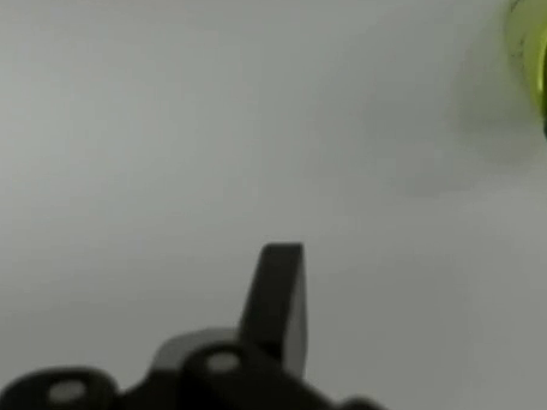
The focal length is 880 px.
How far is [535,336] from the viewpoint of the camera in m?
0.431

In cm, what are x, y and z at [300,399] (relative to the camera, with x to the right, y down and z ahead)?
(0.3, 2.4, 10.8)

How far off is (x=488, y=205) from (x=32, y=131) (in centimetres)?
21.6

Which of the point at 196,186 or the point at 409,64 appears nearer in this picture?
the point at 409,64

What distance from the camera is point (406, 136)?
40.4 cm

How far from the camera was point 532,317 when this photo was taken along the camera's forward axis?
42.7 cm

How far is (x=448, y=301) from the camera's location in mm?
430

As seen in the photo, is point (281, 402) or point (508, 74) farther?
point (508, 74)

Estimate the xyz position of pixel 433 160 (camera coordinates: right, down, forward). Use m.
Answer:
(0.075, -0.021, 0.406)

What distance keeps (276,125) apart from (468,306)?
5.13 inches

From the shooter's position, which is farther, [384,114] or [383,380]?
[383,380]

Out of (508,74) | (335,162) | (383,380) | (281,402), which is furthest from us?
(383,380)

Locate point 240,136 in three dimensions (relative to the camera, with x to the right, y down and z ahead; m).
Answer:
(-0.015, -0.032, 0.414)

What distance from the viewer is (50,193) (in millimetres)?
436

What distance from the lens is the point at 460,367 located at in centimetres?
44.1

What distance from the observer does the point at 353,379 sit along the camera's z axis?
17.76 inches

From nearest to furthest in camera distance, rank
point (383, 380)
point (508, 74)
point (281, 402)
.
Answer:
point (281, 402)
point (508, 74)
point (383, 380)

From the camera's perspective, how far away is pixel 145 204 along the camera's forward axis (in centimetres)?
43.2

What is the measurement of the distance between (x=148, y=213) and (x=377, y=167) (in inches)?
4.43

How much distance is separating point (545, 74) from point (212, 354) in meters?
0.299

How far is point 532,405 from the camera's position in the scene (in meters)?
0.444

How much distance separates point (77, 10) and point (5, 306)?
15.5cm

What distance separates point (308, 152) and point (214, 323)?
0.334ft
